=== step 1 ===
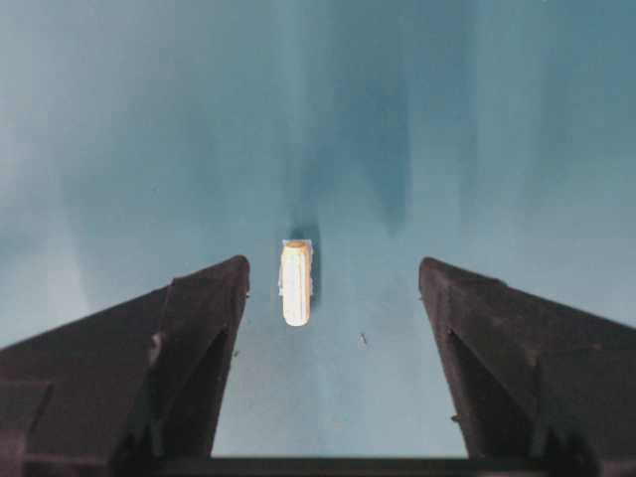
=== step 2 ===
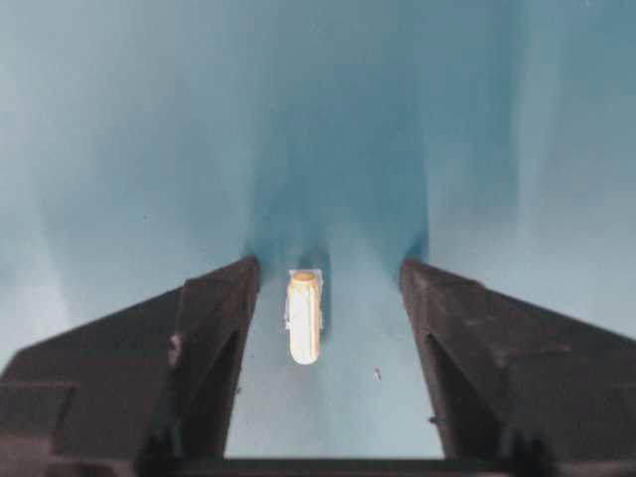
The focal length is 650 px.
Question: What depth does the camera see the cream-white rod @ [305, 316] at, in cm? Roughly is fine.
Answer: 16 centimetres

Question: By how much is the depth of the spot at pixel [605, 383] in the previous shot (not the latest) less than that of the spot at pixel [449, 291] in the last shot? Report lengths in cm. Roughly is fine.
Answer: 4 centimetres

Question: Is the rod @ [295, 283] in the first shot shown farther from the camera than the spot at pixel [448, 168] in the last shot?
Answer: yep

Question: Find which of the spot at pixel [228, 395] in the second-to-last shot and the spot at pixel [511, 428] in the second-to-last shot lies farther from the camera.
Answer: the spot at pixel [228, 395] in the second-to-last shot

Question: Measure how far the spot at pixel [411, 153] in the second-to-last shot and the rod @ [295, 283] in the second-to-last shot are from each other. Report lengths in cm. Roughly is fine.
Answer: 5 centimetres

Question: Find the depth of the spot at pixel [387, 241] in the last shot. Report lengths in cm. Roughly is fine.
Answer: 16 centimetres

